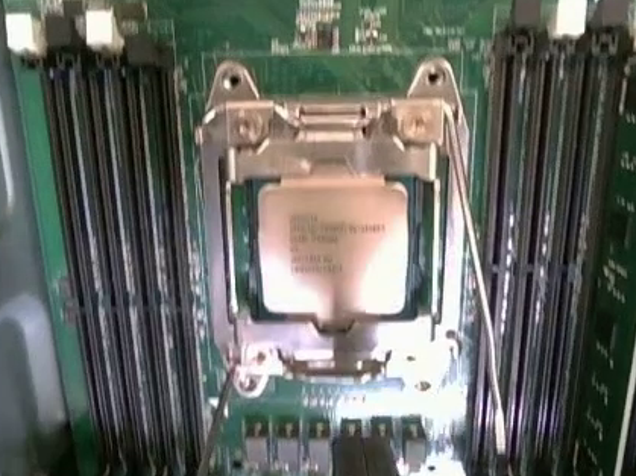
1. For a two-finger grasp, how wide is the cpu? Answer in mm. Reply in plain English.
My estimate is 43mm.
